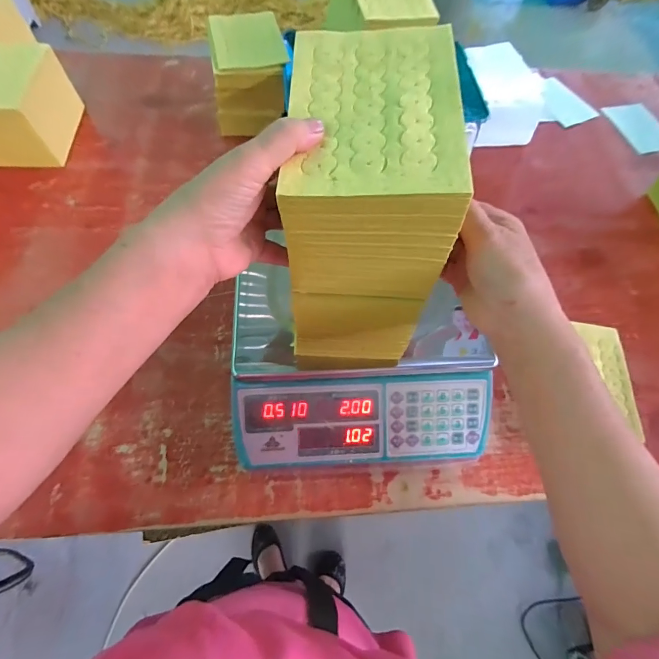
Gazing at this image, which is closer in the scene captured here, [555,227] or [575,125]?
[555,227]

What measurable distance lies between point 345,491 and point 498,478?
0.19 metres

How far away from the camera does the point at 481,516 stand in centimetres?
123.3

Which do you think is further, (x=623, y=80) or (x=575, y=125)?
(x=623, y=80)

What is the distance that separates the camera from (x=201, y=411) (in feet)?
1.55

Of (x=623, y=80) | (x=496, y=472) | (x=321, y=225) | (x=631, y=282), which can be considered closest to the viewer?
(x=321, y=225)

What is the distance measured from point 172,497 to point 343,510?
199 millimetres

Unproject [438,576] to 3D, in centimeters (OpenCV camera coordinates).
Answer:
(34.7, 78.5, 118.1)

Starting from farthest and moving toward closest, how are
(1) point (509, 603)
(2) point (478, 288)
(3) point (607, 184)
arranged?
(1) point (509, 603)
(3) point (607, 184)
(2) point (478, 288)

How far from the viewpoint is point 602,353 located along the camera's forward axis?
0.51 metres

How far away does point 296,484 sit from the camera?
44.4 cm

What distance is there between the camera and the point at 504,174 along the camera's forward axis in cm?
74.4

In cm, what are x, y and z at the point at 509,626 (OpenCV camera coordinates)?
(52.1, 86.2, 107.8)

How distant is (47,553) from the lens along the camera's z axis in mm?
1063

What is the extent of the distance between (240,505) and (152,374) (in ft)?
0.64

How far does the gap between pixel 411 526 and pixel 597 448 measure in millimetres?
1167

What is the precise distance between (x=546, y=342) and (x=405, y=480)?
27.1 cm

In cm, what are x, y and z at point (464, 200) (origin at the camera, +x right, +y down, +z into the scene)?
(8.1, -7.7, 22.1)

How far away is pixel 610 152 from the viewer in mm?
714

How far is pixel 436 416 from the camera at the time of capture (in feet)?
1.41

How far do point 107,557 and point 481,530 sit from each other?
1.19 meters

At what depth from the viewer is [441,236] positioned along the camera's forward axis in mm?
252

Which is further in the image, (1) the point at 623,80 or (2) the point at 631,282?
(1) the point at 623,80
